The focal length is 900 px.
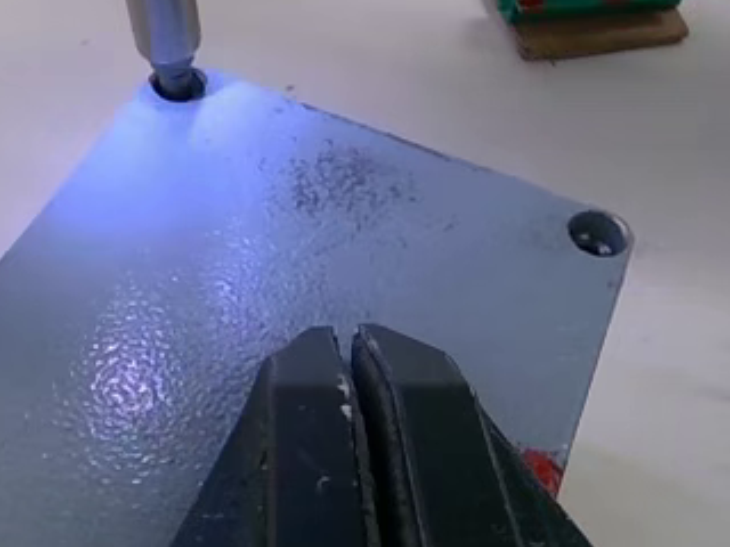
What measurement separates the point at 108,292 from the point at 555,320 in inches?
2.27

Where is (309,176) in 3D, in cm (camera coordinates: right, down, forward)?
(-0.8, -1.4, 12.9)

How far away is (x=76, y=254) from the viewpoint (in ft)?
0.380

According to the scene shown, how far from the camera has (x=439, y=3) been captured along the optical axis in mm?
241

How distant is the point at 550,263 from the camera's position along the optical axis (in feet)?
0.409

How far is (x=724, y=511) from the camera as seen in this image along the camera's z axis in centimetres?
16.2

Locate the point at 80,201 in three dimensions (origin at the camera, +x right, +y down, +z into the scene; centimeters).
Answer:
(-3.9, -1.0, 12.1)

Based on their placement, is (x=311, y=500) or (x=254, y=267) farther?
(x=254, y=267)

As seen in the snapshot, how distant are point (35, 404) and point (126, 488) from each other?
0.015 metres

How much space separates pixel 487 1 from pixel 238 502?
0.652ft

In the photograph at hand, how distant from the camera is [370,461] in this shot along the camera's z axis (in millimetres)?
78

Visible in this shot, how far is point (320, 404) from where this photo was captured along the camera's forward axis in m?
0.080

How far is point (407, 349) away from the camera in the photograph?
0.094m

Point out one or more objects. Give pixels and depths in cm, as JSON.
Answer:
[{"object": "lid", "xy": [284, 274], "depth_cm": 11.8}]

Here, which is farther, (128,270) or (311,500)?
(128,270)

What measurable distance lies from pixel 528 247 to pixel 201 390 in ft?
0.161

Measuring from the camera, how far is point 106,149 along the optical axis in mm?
127

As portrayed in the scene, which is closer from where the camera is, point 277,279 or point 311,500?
point 311,500
